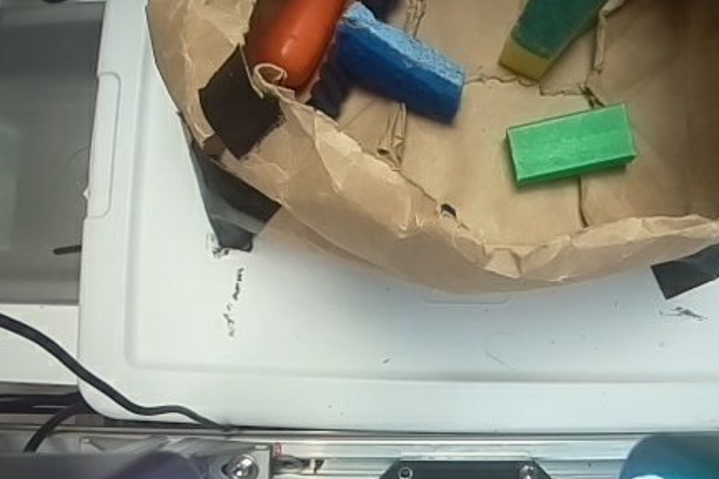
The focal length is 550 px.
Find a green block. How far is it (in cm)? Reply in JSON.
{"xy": [573, 147], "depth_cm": 27.2}
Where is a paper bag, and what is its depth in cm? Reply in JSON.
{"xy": [388, 213], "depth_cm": 16.7}
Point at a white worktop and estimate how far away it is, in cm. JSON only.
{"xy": [456, 336], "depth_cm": 28.1}
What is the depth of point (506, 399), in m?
0.278
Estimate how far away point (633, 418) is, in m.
0.276
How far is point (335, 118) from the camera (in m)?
0.285
